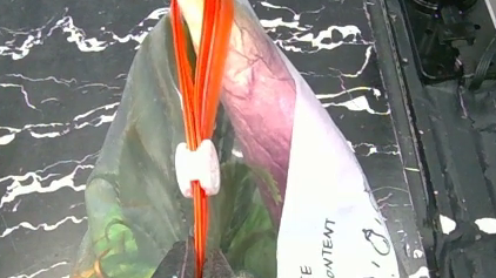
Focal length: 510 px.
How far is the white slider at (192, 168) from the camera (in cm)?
14.2
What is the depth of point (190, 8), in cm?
15.8
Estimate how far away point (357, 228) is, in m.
0.175
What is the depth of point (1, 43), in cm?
50.9
